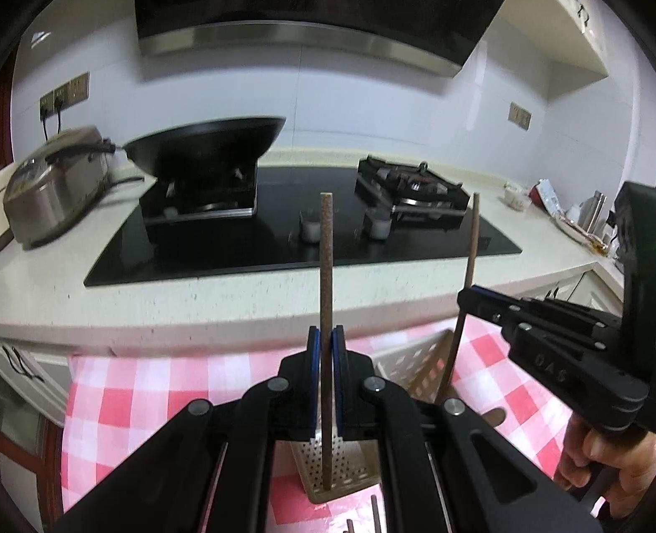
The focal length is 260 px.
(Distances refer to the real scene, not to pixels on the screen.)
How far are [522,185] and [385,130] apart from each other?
881mm

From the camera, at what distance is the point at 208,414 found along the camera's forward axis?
6.0cm

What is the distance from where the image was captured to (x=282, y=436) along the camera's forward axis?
6.3 cm

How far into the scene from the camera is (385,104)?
0.691 metres

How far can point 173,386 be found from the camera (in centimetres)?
26.0

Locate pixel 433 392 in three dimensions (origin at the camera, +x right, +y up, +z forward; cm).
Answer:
(9.8, -11.6, 20.4)

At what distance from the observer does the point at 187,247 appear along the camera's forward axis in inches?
12.98

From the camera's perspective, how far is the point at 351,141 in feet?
2.461

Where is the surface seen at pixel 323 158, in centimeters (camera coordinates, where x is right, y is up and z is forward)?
(-1.3, 32.7, 73.3)

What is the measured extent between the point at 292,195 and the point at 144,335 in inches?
14.78

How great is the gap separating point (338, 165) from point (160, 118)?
56.2cm

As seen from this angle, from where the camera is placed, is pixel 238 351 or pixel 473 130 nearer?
pixel 238 351

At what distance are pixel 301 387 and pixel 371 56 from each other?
850mm

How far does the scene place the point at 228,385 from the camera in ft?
0.916

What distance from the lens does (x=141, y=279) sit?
268mm

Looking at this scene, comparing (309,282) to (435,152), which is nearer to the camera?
(309,282)

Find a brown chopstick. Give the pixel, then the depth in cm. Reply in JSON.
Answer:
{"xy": [326, 256], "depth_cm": 11.6}

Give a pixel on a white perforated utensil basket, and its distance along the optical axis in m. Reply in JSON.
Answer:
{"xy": [405, 364], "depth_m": 0.197}

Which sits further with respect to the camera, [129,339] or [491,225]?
[491,225]
